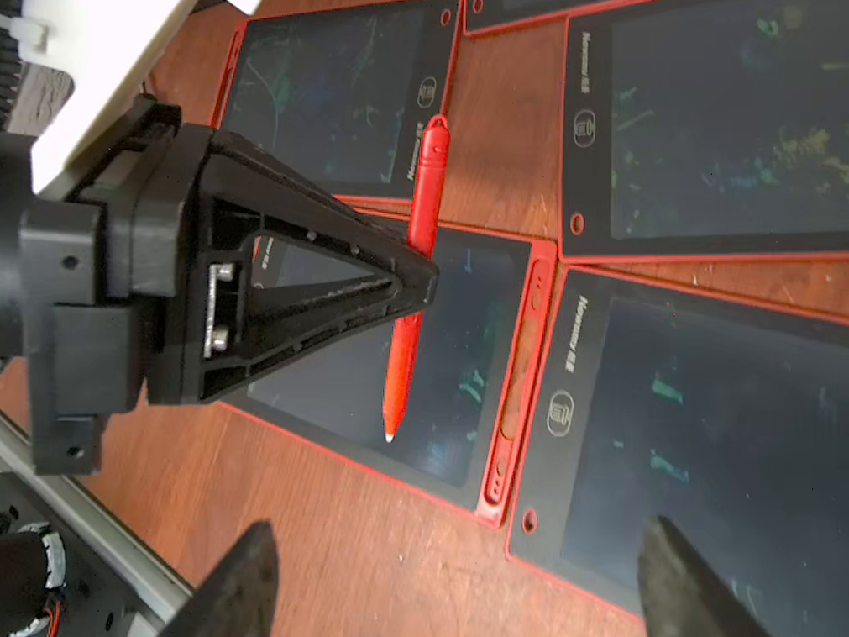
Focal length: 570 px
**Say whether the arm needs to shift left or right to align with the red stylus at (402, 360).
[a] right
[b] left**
[b] left

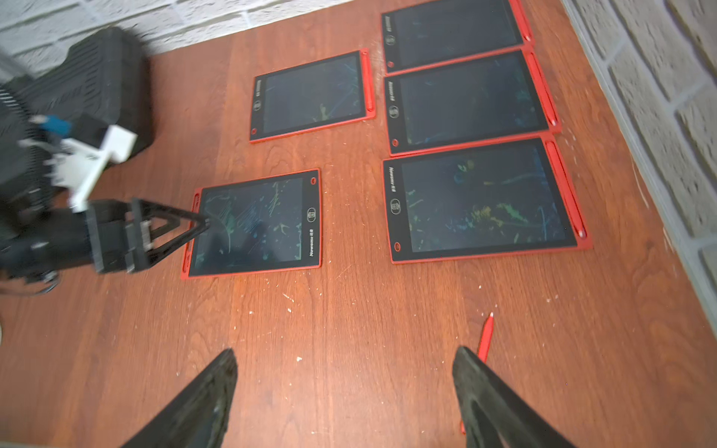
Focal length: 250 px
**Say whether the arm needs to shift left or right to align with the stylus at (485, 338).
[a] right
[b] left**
[a] right

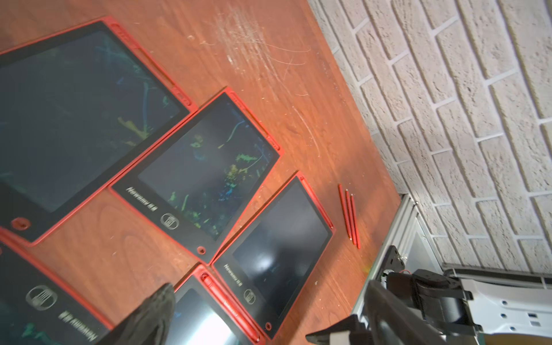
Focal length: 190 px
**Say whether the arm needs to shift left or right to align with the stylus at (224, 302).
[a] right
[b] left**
[b] left

